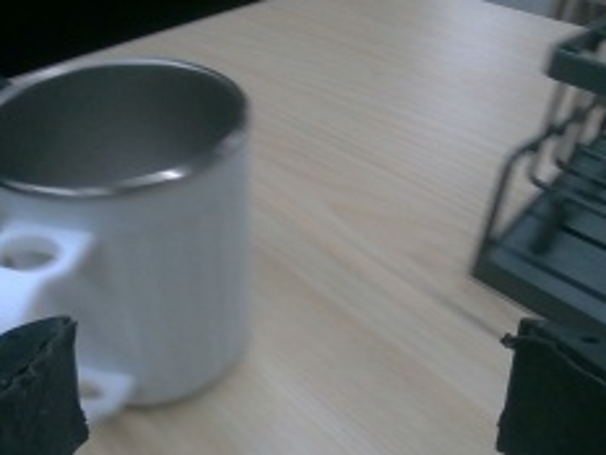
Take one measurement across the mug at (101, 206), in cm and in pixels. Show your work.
True size ≈ 12.1 cm
Endpoints: (101, 63), (101, 414)
Size in the image = 414 − 63 = 351 px
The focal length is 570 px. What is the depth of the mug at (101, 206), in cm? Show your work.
Distance = focal length × true size ÷ size in the image = 570 × 12.1 ÷ 351 = 19.6 cm
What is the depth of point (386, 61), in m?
0.441
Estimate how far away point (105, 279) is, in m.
0.164
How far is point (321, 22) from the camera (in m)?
0.505
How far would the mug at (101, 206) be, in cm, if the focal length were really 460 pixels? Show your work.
Distance = focal length × true size ÷ size in the image = 460 × 12.1 ÷ 351 = 15.9 cm
